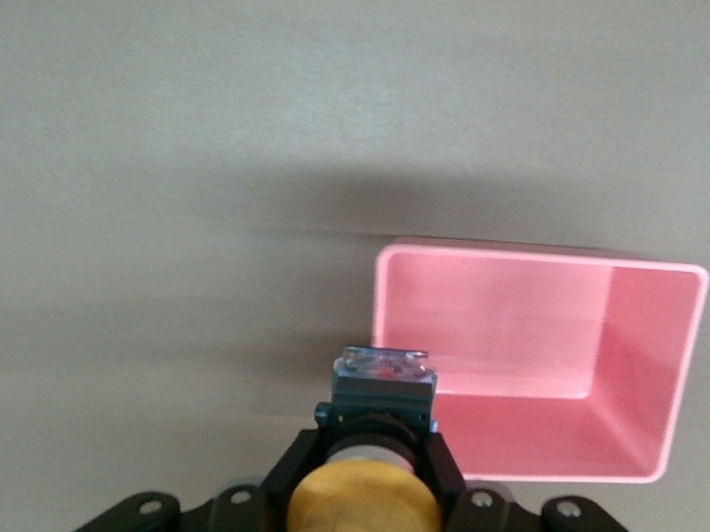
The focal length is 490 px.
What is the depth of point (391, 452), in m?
0.131
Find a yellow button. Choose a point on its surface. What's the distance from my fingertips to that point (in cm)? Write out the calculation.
Where the fingertips would meet: pixel (374, 460), depth ≈ 16.4 cm
Yellow button: pixel (362, 523), depth ≈ 11.9 cm
Ahead = object depth - fingertip depth = 11.9 - 16.4 = -4.5 cm
Right of the fingertips ≈ 0.0 cm
Down from the fingertips ≈ -0.1 cm
Straight-line distance = √(ahead² + right² + down²) = √((-4.5)² + 0.0² + (-0.1)²) = 4.5 cm
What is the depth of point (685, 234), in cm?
28.5
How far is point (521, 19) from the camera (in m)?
0.251
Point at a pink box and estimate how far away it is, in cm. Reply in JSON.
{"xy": [558, 345], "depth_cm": 29.4}
